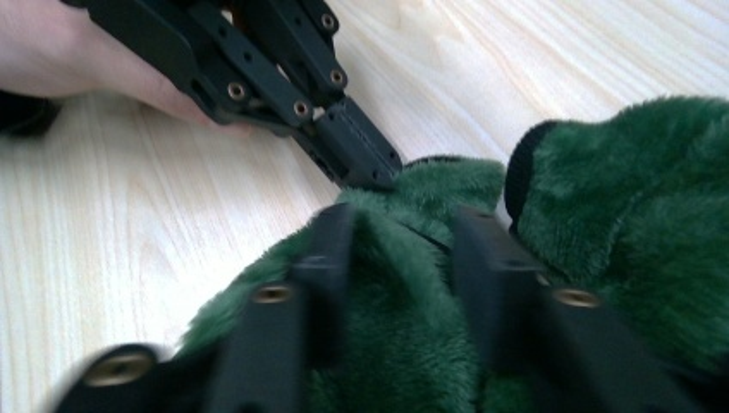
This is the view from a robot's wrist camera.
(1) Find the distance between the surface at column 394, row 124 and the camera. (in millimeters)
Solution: 183 millimeters
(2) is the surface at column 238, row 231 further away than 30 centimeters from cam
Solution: no
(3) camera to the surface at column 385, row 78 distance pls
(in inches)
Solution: 7.8 inches
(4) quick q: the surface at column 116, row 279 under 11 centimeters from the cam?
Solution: no
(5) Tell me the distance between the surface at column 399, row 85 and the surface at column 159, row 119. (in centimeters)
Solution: 13.4 centimeters
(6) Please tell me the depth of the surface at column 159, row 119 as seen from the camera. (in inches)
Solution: 8.1 inches
